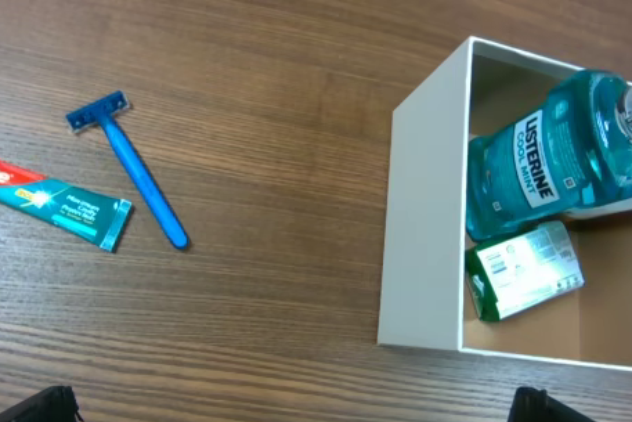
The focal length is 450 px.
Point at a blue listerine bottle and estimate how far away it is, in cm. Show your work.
Location: (563, 161)
Edges: (575, 74), (613, 201)
Apparent size = √((613 − 575)² + (201 − 74)²) = 133 px
Real size ≈ 7.3 cm
Distance = focal length × real size ÷ apparent size = 450 × 7.3 ÷ 133 = 24.7 cm
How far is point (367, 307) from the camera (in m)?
0.328
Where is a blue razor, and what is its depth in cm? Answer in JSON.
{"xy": [96, 115], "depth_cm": 29.4}
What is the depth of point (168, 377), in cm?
28.8
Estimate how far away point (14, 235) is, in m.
0.279
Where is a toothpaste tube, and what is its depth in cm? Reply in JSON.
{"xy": [78, 209], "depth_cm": 28.0}
